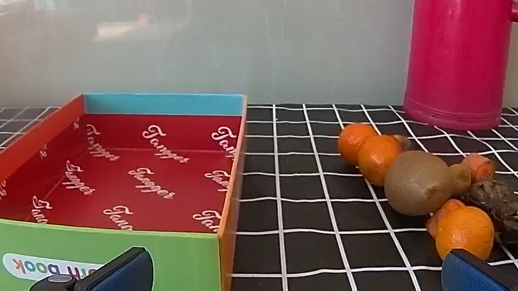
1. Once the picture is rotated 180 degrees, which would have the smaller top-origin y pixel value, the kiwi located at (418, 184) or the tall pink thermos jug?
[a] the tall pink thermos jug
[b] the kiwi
b
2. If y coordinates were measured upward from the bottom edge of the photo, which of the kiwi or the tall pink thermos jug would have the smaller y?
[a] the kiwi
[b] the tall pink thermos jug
a
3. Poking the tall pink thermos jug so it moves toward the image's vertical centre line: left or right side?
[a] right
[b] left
a
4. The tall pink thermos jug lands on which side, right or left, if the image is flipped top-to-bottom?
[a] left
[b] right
b
